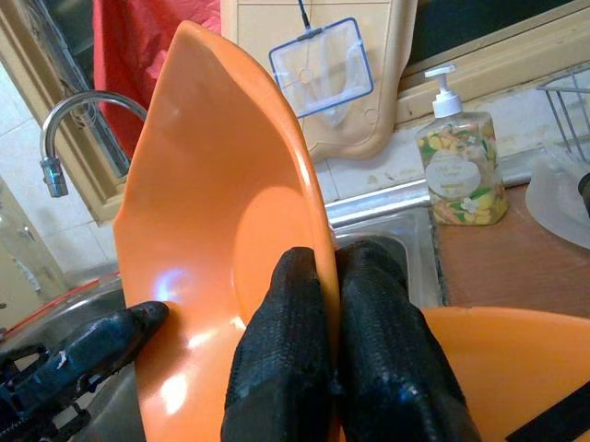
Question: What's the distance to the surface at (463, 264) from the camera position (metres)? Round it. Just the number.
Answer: 0.37

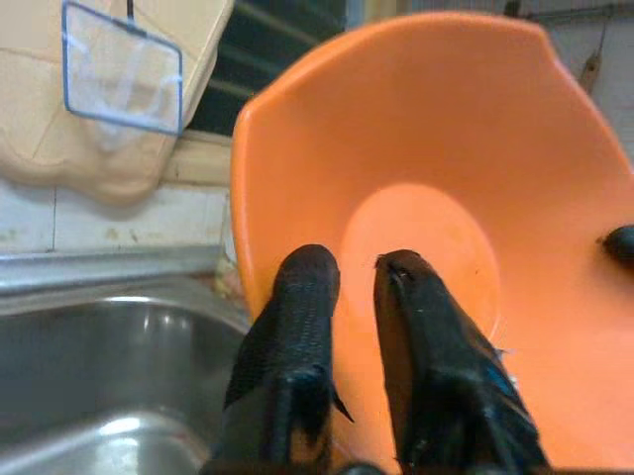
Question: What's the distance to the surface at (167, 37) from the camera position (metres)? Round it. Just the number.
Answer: 0.47

